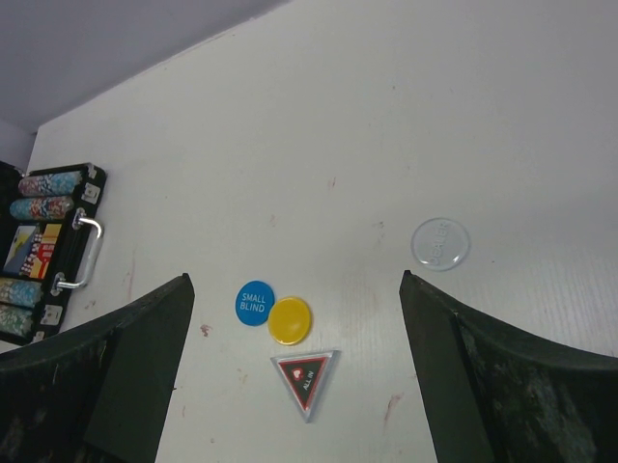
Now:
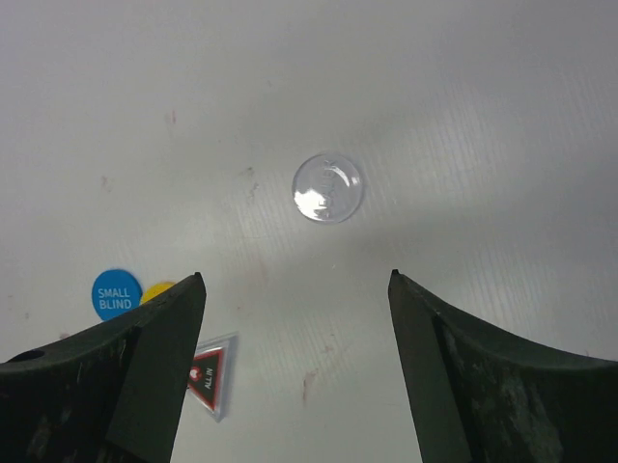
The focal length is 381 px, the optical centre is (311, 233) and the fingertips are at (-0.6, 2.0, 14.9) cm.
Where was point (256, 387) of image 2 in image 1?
[346, 398]
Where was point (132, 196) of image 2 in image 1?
[288, 231]
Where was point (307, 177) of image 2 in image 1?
[425, 232]
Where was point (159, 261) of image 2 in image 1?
[294, 281]
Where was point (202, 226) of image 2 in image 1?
[334, 260]
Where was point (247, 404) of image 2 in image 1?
[334, 413]
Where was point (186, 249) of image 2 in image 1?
[317, 276]
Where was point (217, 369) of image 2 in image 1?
[317, 375]
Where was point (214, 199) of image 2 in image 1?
[348, 242]
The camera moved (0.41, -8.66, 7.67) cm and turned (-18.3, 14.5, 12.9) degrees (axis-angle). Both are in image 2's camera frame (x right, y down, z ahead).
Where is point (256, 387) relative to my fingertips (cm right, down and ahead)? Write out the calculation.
Same point in image 1: (346, 398)
Lens distortion: small
With the camera's turn undone = (346, 398) rotated by (18.3, -14.5, -12.9) degrees = (270, 267)
Shift in y = 267 - 387 = -120 px
Pixels from centre = 267 - 233 = 34 px
Depth = (focal length · move down - pixels from centre · move ahead) / shift = (381 · (-8.66) - 34 · 7.67) / (-120) = (-3299.46 - 260.78) / (-120) = -3560.24 / (-120) = 29.7 cm
Right of the camera = (x - centre x) · depth / focal length = (256 - 311) · 29.7 / 381 = -4.3 cm
Down from the camera = (y - centre y) · depth / focal length = (387 - 233) · 29.7 / 381 = 12.0 cm
From the fingertips = (right, down, depth) - fingertips = (-4.3, 12.0, 29.7) - (-0.6, 2.0, 14.9) = (-3.7, 10.0, 14.8) cm
If I closed now, would that point be between the fingertips? no
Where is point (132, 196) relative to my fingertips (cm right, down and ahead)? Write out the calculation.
Same point in image 1: (288, 231)
Lens distortion: small
With the camera's turn undone = (288, 231) rotated by (18.3, -14.5, -12.9) degrees = (169, 119)
Shift in y = 119 - 196 = -77 px
Pixels from centre = 119 - 233 = -114 px
Depth = (focal length · move down - pixels from centre · move ahead) / shift = (381 · (-8.66) - (-114) · 7.67) / (-77) = (-3299.46 - (-874.38)) / (-77) = -2425.08 / (-77) = 31.5 cm
Right of the camera ≈ -15.0 cm
Down from the camera ≈ -3.1 cm
From the fingertips = (right, down, depth) - fingertips = (-15.0, -3.1, 31.5) - (-0.6, 2.0, 14.9) = (-14.4, -5.1, 16.6) cm
If I closed now, would that point be between the fingertips? no
